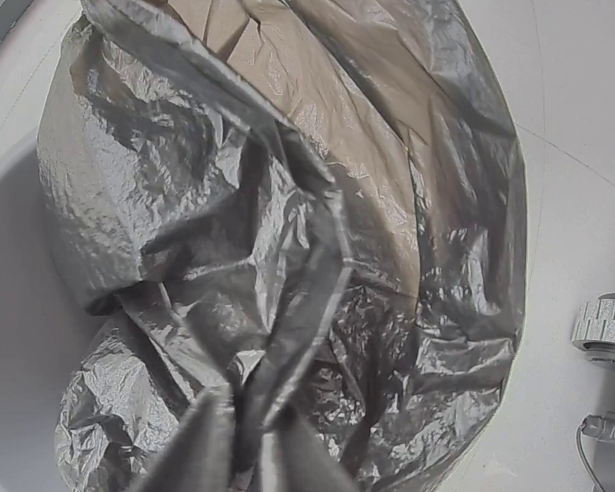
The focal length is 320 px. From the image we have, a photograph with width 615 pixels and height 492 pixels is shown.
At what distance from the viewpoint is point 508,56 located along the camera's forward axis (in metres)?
0.460

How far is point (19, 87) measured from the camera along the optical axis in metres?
0.344

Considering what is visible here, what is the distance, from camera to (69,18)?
0.374m

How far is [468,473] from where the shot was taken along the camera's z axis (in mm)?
353

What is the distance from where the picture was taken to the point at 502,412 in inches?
14.56

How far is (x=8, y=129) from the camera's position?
0.333 m

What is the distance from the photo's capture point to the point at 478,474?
35.4cm

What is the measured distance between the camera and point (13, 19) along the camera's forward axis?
0.347 metres
